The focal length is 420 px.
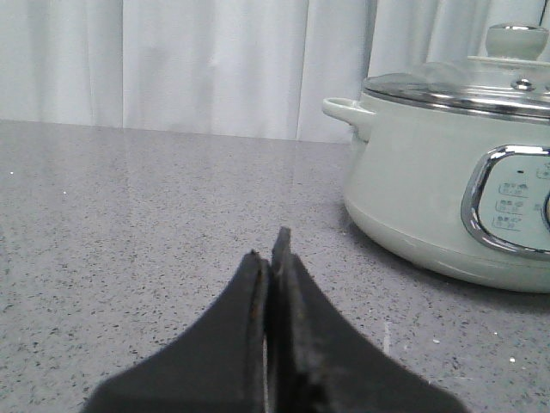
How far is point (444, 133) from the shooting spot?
292 mm

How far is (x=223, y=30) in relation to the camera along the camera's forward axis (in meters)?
0.721

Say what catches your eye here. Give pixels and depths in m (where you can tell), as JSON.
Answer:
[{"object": "pot", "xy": [455, 172], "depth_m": 0.291}, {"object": "glass lid", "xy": [464, 86]}]

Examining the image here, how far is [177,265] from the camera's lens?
0.328 m

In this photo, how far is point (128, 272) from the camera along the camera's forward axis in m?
0.314

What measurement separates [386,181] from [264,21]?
0.485m

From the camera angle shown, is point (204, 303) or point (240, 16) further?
point (240, 16)

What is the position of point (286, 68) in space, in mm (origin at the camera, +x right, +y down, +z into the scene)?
(19, -209, 740)

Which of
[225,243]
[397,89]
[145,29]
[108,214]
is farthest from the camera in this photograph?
[145,29]

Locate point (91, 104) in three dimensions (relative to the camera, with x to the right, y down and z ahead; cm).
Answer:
(-32.7, -14.7, 75.2)

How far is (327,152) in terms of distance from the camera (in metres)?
0.715

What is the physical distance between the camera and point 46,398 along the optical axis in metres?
0.201

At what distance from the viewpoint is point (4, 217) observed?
0.388m

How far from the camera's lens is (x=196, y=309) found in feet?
0.907

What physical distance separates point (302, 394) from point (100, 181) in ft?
1.589

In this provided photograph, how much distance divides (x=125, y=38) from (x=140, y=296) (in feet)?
1.835

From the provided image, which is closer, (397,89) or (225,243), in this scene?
(397,89)

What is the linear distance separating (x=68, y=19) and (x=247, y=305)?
761 mm
